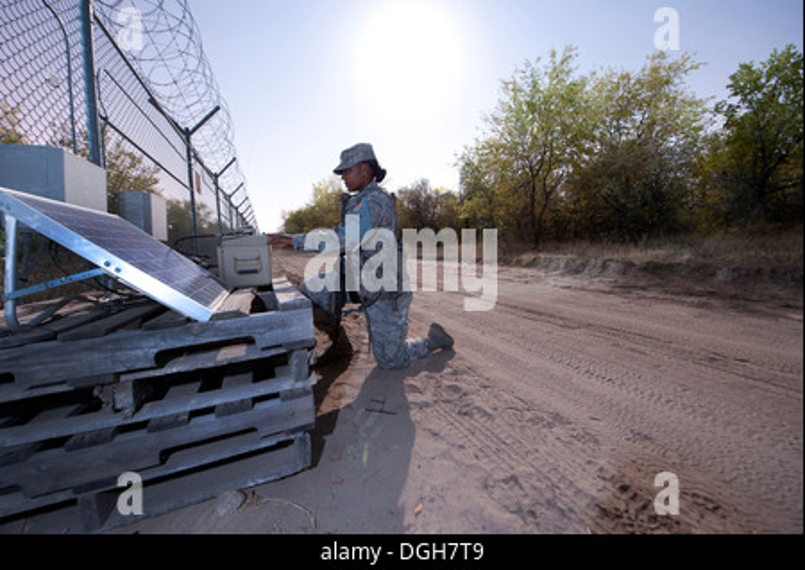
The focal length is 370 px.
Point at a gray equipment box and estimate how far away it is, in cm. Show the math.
Location: (245, 261)
Opposite edges: (219, 258), (271, 265)
Apparent size = √((271 − 219)² + (265 − 258)²) = 52 px
Actual size ≈ 30.4 cm
Distance from the camera = focal length × actual size ÷ apparent size = 370 × 30.4 ÷ 52 = 216.3 cm
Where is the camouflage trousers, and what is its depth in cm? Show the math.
Location: (380, 326)
Opposite edges: (303, 283), (426, 354)
Apparent size = √((426 − 303)² + (354 − 283)²) = 142 px
Actual size ≈ 75.2 cm
Distance from the camera = focal length × actual size ÷ apparent size = 370 × 75.2 ÷ 142 = 195.9 cm
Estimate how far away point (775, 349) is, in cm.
74.0
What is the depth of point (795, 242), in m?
0.686
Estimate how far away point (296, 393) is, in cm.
120.1
